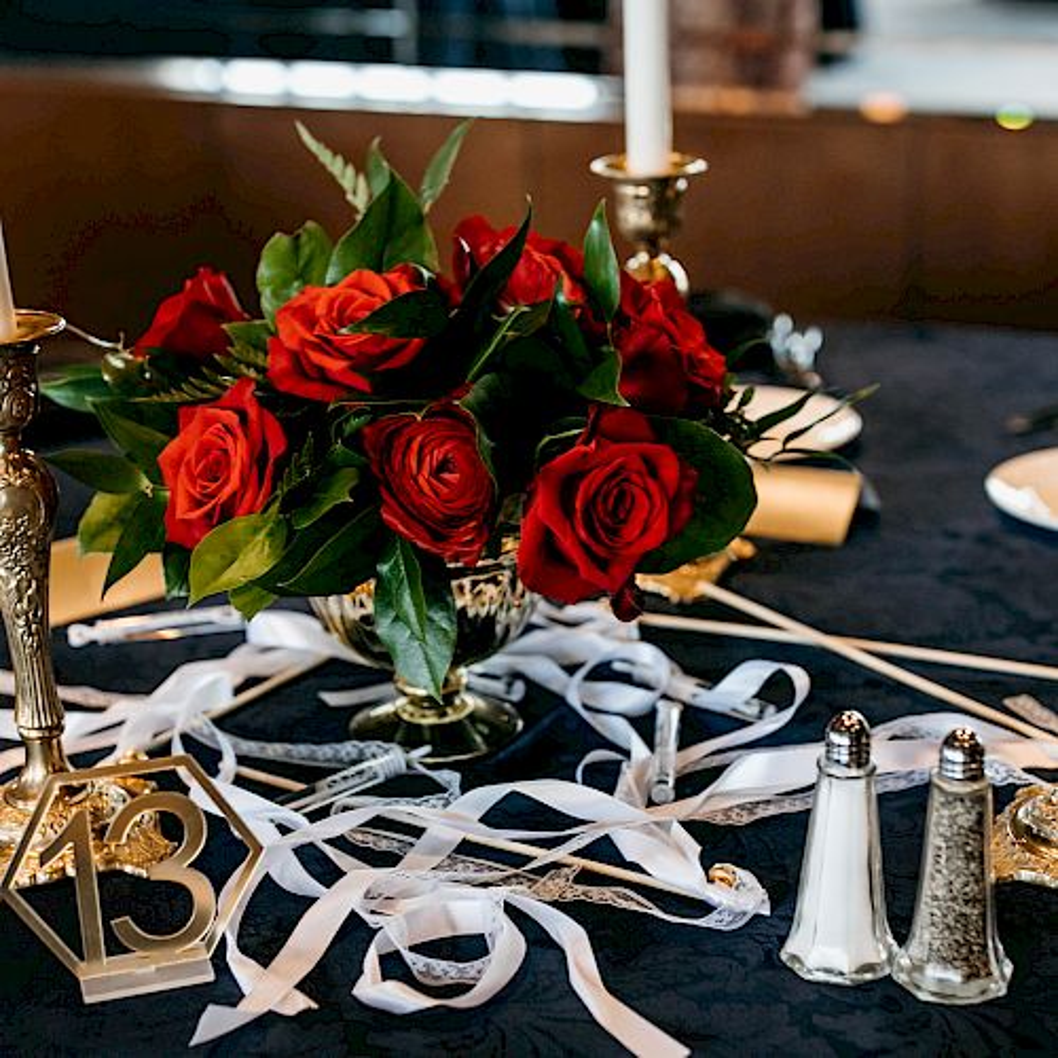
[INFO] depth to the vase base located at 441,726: 4 feet
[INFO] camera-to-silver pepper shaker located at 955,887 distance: 4 feet
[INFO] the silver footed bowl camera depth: 4 feet
